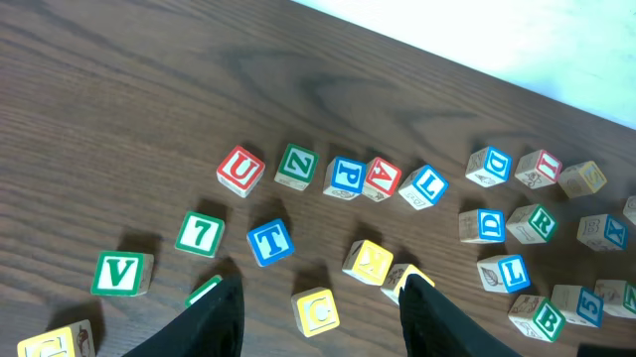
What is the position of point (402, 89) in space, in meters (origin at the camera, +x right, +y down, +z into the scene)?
(0.095, -0.103, 0.372)

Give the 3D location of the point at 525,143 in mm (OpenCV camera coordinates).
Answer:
(254, -44, 398)

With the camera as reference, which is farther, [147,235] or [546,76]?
[546,76]

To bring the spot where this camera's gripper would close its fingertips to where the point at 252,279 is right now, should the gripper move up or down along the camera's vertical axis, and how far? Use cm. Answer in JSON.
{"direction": "down", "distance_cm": 5.3}

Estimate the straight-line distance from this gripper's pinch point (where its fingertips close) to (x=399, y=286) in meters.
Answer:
0.204

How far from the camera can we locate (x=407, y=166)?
347 mm

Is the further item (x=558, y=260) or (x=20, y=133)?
(x=558, y=260)

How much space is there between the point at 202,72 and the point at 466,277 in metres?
0.338

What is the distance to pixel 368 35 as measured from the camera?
0.381m

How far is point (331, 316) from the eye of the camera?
10.16 inches

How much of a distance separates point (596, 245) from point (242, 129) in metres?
0.416

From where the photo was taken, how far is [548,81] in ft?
1.335

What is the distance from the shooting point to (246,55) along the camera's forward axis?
33.5cm

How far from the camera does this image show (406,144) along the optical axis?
355 millimetres

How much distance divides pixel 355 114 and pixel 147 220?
0.737ft

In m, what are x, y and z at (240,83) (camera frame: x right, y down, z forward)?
(-0.080, -0.096, 0.324)

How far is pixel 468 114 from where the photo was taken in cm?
38.7

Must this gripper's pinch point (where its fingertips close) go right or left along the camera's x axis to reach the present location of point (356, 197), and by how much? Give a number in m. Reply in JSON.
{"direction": "right", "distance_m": 0.037}

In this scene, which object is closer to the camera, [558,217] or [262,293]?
[262,293]

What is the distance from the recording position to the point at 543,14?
0.323 metres

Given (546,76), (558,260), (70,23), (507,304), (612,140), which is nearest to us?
(70,23)

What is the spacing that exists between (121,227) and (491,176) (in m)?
0.354

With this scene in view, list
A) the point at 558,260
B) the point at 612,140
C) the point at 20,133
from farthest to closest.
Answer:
1. the point at 612,140
2. the point at 558,260
3. the point at 20,133

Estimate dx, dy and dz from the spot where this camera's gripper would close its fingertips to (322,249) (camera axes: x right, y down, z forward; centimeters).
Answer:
(0.3, 3.2, 20.6)

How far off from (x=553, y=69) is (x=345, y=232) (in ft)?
1.071

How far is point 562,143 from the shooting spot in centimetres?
41.4

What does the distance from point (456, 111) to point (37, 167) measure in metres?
0.419
